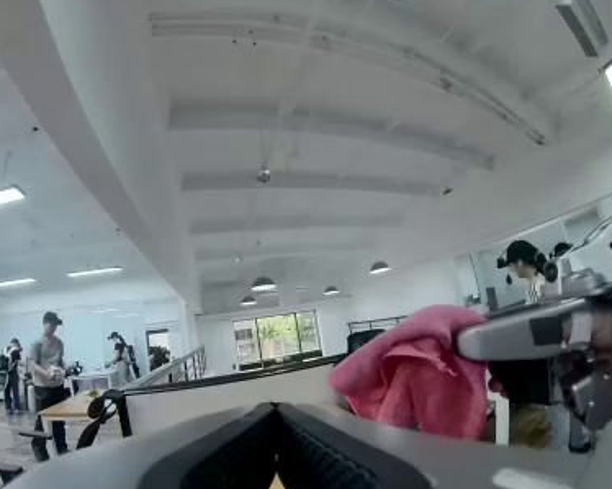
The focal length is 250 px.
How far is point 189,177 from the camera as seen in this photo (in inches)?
148.90

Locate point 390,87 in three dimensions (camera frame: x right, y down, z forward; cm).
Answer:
(104.6, -194.1, 282.5)

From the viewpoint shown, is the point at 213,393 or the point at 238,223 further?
the point at 238,223

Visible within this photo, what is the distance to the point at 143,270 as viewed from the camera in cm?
527.2

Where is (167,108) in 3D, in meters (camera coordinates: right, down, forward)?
(-1.457, -1.550, 2.363)

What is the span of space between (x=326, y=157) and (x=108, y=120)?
141.16 inches

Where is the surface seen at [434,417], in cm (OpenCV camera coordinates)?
(10.1, 12.5, 14.8)

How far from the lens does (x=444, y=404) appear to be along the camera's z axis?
0.151m

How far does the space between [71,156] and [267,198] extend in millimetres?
4009

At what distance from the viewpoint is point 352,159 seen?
4.387 metres

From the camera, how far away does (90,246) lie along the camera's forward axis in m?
4.456

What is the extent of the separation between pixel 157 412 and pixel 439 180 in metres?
6.576

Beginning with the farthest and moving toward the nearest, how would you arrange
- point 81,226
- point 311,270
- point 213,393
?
point 311,270, point 81,226, point 213,393

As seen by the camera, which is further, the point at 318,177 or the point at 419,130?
the point at 318,177

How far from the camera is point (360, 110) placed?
314.0cm

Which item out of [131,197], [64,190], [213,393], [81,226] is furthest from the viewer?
[81,226]

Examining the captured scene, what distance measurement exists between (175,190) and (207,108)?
1591 millimetres

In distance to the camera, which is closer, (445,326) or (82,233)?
(445,326)

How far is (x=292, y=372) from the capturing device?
1379mm

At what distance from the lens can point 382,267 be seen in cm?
620.7

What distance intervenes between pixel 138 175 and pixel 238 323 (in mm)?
5181

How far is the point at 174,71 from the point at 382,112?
2.558 meters

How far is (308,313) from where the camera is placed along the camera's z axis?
21.281 feet
